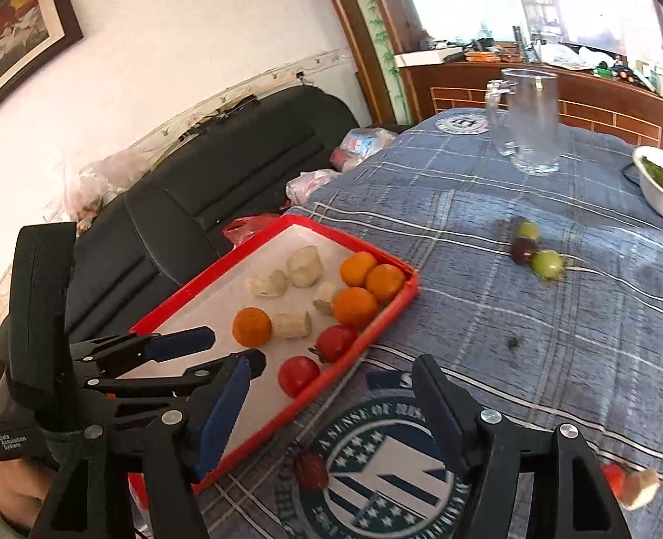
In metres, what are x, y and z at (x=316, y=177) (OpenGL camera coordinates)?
(-0.048, 0.293, -0.908)

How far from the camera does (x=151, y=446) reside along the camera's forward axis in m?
0.05

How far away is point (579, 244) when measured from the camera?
22.2 cm

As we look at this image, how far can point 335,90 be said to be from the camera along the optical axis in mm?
1425

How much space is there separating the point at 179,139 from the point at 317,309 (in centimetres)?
110.5

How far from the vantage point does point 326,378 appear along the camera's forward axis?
0.621 ft

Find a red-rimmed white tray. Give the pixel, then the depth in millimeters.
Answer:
(398,309), 220 millimeters

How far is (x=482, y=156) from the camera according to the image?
0.40 meters

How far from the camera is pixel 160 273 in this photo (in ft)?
2.81

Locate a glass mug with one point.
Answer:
(529, 118)

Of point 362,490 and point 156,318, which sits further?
point 156,318

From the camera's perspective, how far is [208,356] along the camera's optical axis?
0.26 meters

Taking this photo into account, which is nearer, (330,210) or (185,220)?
(330,210)

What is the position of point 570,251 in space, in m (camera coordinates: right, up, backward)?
(0.239, 0.021, -0.222)

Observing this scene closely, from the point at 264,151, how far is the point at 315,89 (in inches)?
16.29

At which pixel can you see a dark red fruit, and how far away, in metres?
[310,471], 0.156 metres

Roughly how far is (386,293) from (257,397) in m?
0.14

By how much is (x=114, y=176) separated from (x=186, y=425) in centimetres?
109.6

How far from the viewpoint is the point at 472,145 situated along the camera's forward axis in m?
0.44

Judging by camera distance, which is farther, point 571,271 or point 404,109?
point 404,109
